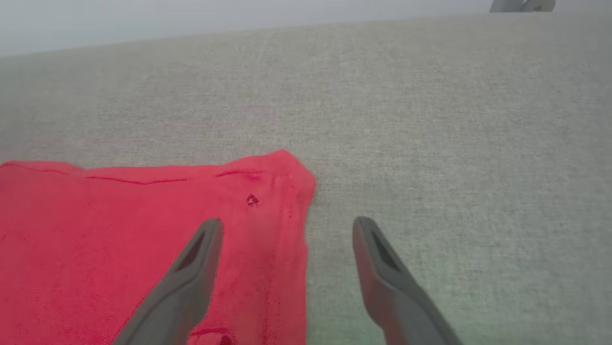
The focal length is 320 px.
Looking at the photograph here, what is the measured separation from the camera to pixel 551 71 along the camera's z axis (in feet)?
0.730

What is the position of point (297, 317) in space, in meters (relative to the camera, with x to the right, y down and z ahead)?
(-0.004, 0.064, 0.144)

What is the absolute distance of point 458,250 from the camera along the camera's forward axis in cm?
15.9

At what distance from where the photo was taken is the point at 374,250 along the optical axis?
96 millimetres

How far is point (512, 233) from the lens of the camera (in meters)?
0.162

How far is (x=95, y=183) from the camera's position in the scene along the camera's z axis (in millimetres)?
186

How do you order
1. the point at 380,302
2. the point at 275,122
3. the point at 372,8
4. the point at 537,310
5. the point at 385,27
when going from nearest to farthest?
1. the point at 380,302
2. the point at 537,310
3. the point at 275,122
4. the point at 385,27
5. the point at 372,8

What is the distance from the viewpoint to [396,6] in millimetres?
435

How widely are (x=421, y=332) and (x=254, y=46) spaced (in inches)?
9.78

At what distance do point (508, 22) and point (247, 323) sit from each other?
0.927ft

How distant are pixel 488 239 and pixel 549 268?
0.088ft

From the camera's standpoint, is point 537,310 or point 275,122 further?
point 275,122

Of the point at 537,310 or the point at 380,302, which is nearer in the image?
the point at 380,302

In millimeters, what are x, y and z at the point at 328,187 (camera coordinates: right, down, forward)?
(12, 8, 181)

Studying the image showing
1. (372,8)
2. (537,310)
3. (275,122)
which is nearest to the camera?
(537,310)

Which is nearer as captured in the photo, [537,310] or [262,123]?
[537,310]

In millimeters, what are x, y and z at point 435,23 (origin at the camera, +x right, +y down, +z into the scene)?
(102, -119, 264)

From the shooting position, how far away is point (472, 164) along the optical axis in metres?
0.184

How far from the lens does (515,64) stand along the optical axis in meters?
0.229

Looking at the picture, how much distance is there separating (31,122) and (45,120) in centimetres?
1.2

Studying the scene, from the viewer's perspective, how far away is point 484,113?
204 mm

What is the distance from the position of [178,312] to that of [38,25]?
584 mm

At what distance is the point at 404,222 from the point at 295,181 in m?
0.059
